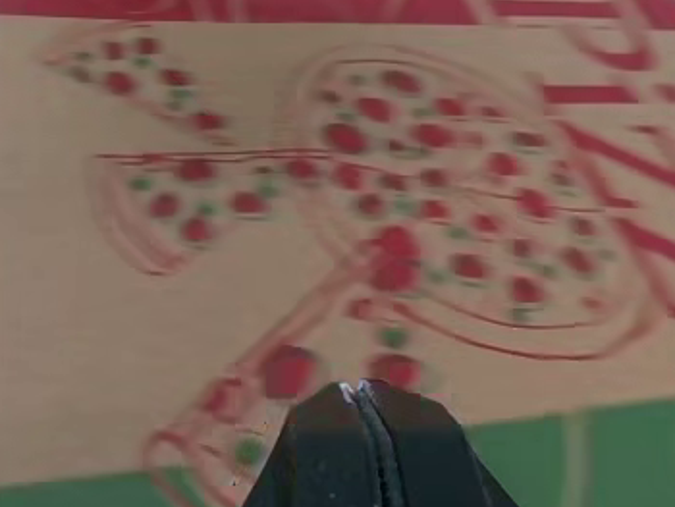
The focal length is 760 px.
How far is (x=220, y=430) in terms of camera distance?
0.116 m

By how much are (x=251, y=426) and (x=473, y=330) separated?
5.9cm

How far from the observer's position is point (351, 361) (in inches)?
5.46

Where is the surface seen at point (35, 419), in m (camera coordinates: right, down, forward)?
(-0.049, 0.027, 0.117)

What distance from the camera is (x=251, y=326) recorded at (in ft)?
0.446

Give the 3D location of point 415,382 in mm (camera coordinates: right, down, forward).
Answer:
(15, 25, 142)

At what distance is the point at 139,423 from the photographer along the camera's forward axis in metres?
0.117

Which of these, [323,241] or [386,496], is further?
[323,241]

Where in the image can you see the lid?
(513, 463)

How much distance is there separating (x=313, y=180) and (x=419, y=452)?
0.359 feet

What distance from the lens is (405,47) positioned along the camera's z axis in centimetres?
18.4

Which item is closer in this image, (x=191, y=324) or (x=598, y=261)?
(x=191, y=324)

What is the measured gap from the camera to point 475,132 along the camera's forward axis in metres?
0.169

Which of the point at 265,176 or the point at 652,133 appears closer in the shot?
the point at 265,176

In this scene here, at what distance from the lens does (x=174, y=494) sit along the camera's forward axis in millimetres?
108

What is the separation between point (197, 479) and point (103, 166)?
7.8cm

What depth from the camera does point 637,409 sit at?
0.149 metres

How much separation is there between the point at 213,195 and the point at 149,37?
2.16 inches
